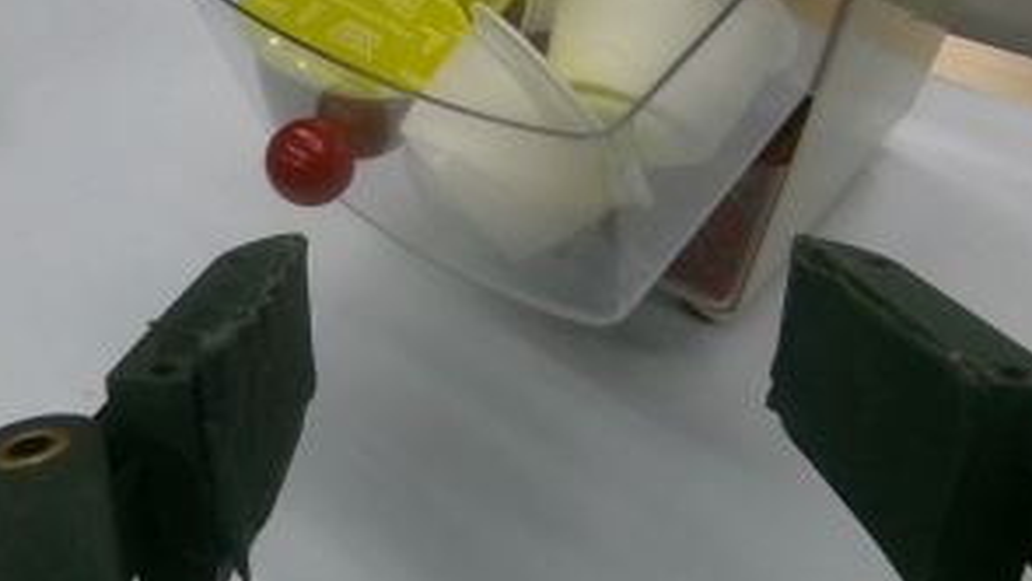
(1) Tell me the distance from the viewpoint to the red ball located at (309, 152). Use inches. Format: JSON
Solution: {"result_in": 5.7}
(2) the red ball located at (309, 152), width
Use inches. Format: JSON
Solution: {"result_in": 0.7}
